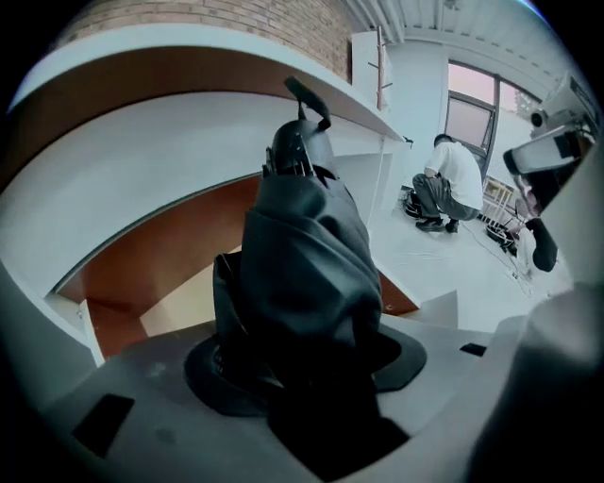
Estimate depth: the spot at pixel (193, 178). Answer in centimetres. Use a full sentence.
The camera is separated from the spot at pixel (193, 178) by 8.4 centimeters.
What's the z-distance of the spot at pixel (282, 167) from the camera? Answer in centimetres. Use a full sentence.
The distance from the camera to the spot at pixel (282, 167) is 8.5 centimeters.
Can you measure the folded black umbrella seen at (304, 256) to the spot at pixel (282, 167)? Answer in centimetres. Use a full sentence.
The real-world distance between the folded black umbrella seen at (304, 256) and the spot at pixel (282, 167) is approximately 6.0 centimeters.
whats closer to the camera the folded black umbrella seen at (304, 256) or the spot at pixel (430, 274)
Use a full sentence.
Looking at the folded black umbrella seen at (304, 256) and the spot at pixel (430, 274), what sits nearer the lens is the folded black umbrella seen at (304, 256).
